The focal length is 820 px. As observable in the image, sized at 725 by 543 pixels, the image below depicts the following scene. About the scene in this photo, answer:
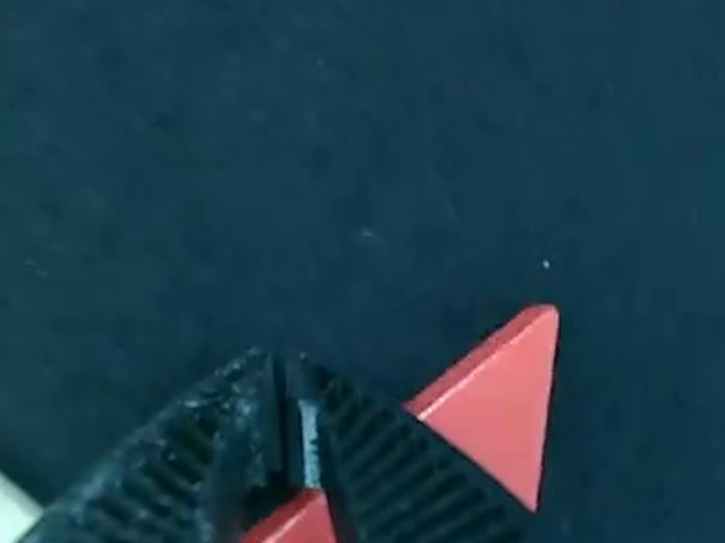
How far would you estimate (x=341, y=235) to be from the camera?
0.134m

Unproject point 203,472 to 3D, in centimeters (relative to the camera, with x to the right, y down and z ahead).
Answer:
(-2.0, 2.5, 10.1)

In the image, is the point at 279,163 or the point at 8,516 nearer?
the point at 8,516

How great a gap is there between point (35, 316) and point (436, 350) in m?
0.064

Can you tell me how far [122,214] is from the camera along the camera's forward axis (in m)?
0.120

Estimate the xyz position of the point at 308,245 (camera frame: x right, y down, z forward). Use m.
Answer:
(-0.009, -0.004, 0.132)

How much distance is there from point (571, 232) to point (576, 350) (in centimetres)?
2.2

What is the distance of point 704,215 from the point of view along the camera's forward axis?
0.535ft

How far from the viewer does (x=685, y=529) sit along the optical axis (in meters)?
0.158

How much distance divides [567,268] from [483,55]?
1.61 inches

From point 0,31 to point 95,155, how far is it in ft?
0.069

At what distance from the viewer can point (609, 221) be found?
155mm

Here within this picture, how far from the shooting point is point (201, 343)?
0.124 metres

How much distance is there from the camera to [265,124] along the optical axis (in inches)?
5.12

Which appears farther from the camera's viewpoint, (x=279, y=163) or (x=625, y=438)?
(x=625, y=438)

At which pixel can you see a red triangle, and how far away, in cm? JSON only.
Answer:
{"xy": [494, 383], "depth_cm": 13.8}

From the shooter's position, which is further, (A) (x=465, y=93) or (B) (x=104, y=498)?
(A) (x=465, y=93)

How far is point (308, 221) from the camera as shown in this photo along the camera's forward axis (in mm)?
132
